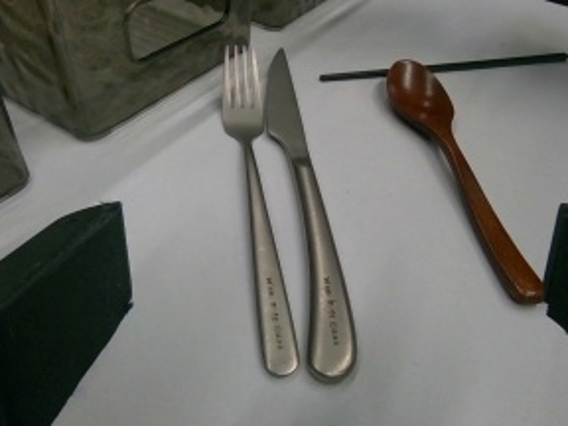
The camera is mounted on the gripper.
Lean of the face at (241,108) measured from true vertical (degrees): 87
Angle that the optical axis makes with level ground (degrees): 48
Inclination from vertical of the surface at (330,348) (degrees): 85
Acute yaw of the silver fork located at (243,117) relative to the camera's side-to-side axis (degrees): 83
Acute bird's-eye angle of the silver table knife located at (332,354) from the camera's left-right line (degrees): 82
